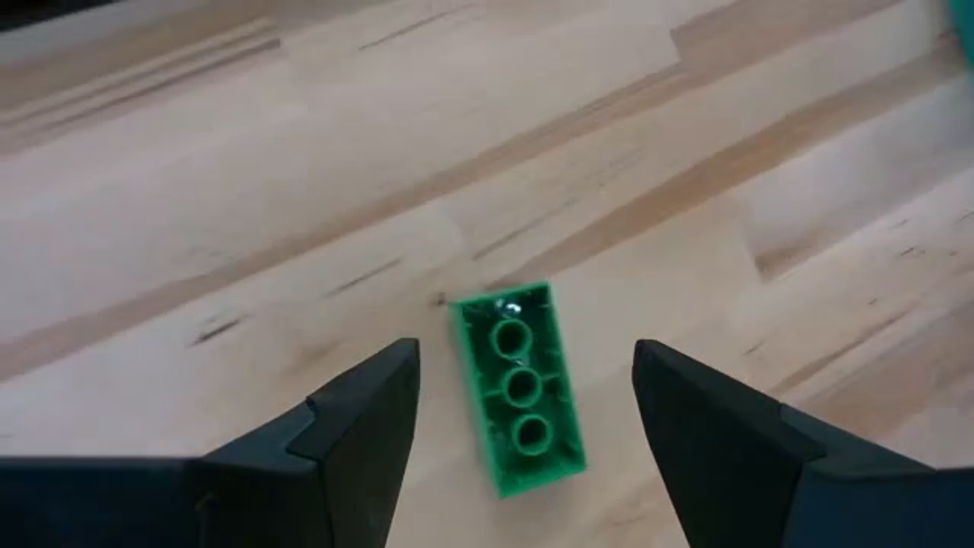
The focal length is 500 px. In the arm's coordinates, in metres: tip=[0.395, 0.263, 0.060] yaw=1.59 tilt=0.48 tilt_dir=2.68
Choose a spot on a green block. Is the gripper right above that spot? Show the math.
Green block: at (521, 388)
Going straight down, the gripper lands at: (482, 348)
Gap right in the picture: about 0.014 m
Gap up in the picture: about -0.014 m
Picture right, in the arm's axes = (cos(yaw), sin(yaw)) = (cos(1.59), sin(1.59)) = (-0.019, 1.000)
Picture up, in the arm's axes = (-sin(yaw), cos(yaw)) = (-1.000, -0.019)
Move = gap right * picture right + gap up * picture up = 0.014 * (-0.019, 1.000) + (-0.014) * (-1.000, -0.019) = (0.014, 0.014) m
New position = tip + move = (0.395, 0.263) + (0.014, 0.014) = (0.409, 0.277) m
Distance to move = sqrt(0.014^2 + 0.014^2) = 0.01980 m
Lined up (within 0.02 m)? 0.01980 < 0.02, so yes
